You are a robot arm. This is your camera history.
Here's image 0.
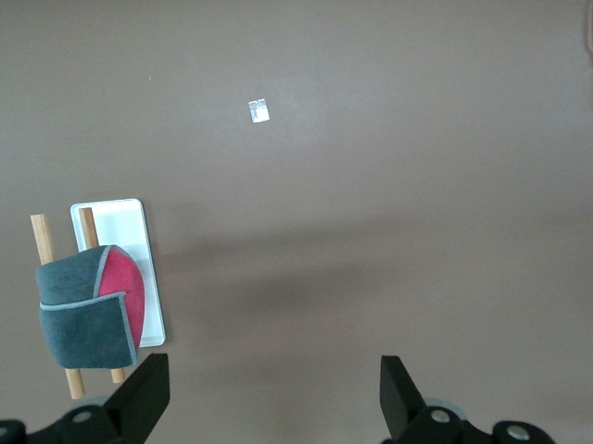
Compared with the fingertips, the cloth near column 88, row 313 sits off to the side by 9.9 inches to the left.
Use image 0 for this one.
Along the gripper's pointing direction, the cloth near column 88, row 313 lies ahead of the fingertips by 10.6 inches.
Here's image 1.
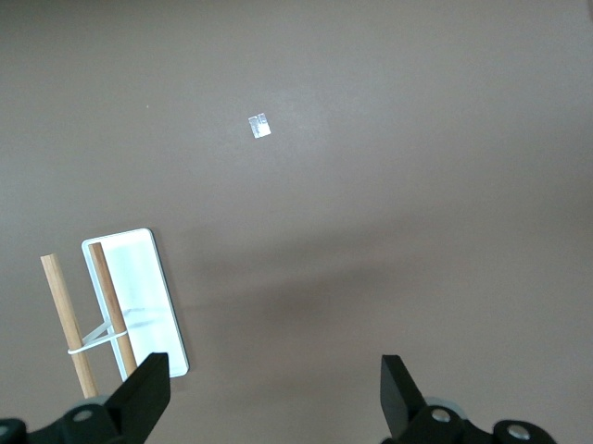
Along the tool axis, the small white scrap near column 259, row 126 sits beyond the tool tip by 14.1 inches.
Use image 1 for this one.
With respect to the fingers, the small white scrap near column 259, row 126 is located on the left.
